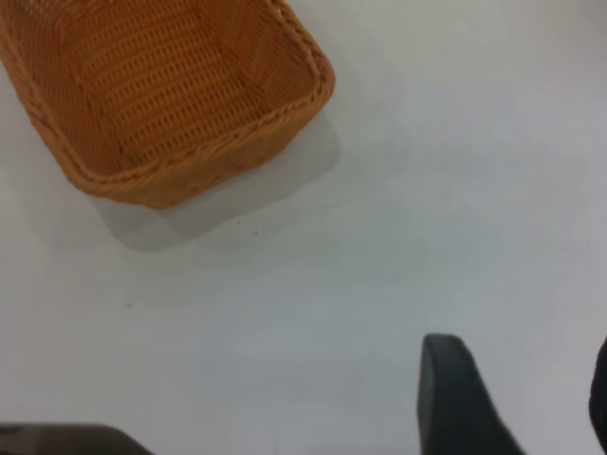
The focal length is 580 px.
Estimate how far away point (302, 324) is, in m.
0.42
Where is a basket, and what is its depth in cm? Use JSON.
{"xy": [162, 85], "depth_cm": 50.5}
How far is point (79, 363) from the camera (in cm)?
40.9
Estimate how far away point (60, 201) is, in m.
0.46
